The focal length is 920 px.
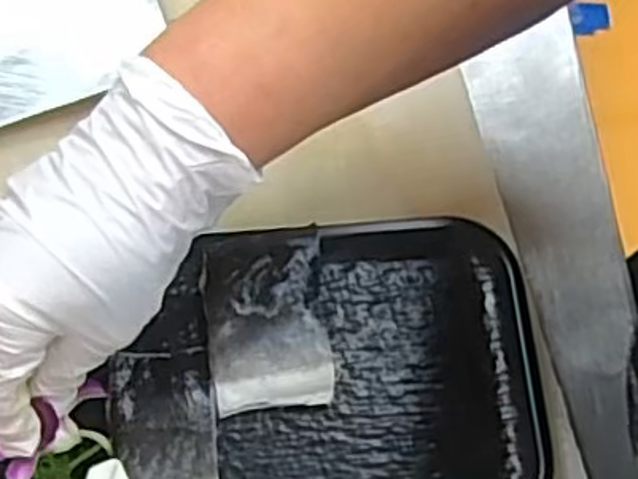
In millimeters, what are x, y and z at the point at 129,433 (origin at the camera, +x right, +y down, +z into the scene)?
(-75, 77, 357)

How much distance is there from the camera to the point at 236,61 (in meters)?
0.300

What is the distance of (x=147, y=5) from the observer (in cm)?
43.6

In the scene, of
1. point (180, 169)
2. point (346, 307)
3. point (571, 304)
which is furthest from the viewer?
point (571, 304)

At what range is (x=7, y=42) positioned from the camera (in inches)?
16.80

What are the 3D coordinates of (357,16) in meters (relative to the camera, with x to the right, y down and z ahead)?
(0.011, -0.072, 0.307)

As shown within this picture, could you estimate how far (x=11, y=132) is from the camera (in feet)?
1.369

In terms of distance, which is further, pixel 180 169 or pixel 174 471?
pixel 174 471

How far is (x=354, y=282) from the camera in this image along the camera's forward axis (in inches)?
15.72

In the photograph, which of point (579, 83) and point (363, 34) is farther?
point (579, 83)

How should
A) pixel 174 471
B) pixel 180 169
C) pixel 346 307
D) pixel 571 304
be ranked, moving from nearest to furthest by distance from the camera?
pixel 180 169, pixel 174 471, pixel 346 307, pixel 571 304

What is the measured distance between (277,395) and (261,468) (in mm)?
31

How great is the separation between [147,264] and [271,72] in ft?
0.245

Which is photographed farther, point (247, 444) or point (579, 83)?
point (579, 83)

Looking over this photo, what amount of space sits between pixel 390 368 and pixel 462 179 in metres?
0.096

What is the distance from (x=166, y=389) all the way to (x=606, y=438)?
0.199 meters

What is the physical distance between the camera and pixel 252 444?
1.224 feet

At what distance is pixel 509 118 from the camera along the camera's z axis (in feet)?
1.542

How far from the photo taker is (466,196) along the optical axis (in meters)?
0.431

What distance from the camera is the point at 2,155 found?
1.372 ft

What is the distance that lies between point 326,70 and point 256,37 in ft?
0.085

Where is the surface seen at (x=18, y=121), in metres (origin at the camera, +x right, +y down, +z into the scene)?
(-0.139, -0.055, 0.418)

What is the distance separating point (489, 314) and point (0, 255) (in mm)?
206
